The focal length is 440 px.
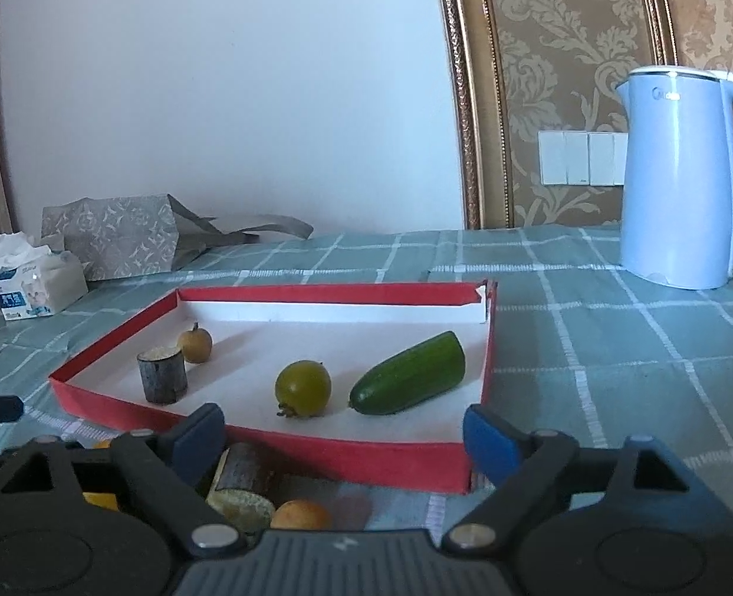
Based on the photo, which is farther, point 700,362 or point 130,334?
point 130,334

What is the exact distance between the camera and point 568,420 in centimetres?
23.7

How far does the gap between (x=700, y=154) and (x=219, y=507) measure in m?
0.500

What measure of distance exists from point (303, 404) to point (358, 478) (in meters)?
0.065

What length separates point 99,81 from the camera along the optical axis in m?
0.814

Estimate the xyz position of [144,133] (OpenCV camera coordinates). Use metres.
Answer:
(-0.493, -0.371, 0.847)

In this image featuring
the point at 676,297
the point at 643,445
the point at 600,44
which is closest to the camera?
the point at 643,445

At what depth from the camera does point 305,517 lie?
6.73 inches

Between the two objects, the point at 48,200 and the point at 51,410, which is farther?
the point at 48,200

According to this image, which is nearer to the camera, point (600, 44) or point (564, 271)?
point (564, 271)

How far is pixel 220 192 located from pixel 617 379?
2.683 ft

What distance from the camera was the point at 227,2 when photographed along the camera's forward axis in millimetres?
712

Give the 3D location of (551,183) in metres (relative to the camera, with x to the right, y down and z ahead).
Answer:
(0.303, -0.187, 0.661)

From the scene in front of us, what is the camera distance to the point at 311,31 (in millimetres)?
717

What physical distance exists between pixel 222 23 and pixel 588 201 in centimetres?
77.0

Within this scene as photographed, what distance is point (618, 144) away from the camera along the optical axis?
61.1 centimetres

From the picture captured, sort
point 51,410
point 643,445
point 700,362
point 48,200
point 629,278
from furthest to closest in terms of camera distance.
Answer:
point 48,200 > point 629,278 > point 51,410 > point 700,362 > point 643,445

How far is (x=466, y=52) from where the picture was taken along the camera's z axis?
60.1 centimetres

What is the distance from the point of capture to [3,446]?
243mm

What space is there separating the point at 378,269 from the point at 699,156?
388mm

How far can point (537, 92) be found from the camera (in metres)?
0.612

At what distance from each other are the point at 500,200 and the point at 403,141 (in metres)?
0.215

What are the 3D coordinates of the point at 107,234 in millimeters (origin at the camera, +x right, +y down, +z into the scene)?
(-399, -100, 593)
